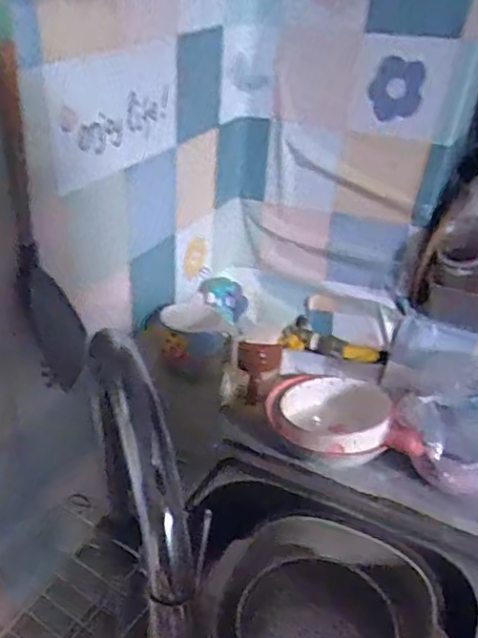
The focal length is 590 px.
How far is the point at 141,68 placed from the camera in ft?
2.038

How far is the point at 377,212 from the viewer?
32.53 inches

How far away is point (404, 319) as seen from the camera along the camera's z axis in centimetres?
84.4

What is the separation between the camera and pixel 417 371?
33.71 inches

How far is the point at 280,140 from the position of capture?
0.831 m

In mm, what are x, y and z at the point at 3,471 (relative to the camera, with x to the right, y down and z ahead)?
(-240, 155, 556)

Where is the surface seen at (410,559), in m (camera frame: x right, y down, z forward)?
(0.221, 0.312, 0.736)

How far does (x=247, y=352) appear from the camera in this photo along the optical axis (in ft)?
2.695

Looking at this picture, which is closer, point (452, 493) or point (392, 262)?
point (452, 493)

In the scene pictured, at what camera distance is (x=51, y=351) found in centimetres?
57.6

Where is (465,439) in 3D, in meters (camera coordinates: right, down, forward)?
(0.268, 0.151, 0.723)

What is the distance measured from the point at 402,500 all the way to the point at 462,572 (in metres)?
0.113

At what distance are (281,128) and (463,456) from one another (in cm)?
46.8

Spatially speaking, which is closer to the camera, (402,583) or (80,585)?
(80,585)

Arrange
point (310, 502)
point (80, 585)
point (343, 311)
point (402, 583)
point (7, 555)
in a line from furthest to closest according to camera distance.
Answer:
point (343, 311) → point (310, 502) → point (402, 583) → point (7, 555) → point (80, 585)

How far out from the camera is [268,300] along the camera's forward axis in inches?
36.83

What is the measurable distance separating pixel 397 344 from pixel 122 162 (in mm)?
461

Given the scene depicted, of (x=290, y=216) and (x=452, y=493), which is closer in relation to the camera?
(x=452, y=493)

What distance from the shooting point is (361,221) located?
2.753ft

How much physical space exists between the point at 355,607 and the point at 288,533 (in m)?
0.126

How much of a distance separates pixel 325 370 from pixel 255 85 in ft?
1.275

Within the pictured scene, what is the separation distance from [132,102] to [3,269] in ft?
0.760

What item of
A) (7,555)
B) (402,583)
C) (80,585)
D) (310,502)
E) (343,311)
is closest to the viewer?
(80,585)
